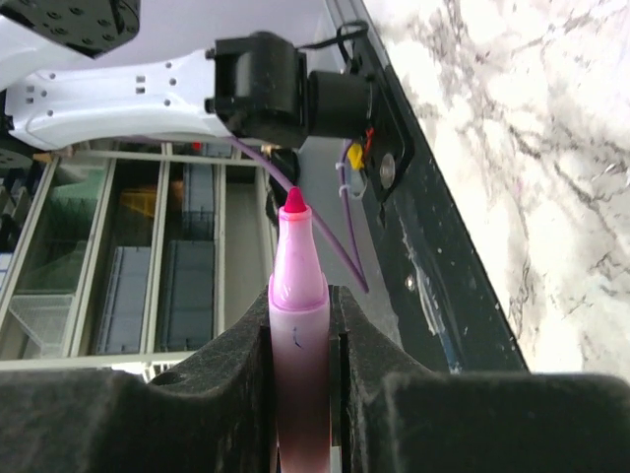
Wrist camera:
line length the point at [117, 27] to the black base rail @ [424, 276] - 25.5 centimeters
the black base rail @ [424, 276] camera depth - 32.0 centimeters
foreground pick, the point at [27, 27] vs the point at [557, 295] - the point at [557, 295]
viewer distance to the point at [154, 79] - 36.7 centimeters
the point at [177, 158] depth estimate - 269.7 centimeters
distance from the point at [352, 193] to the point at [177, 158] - 243.1 centimeters
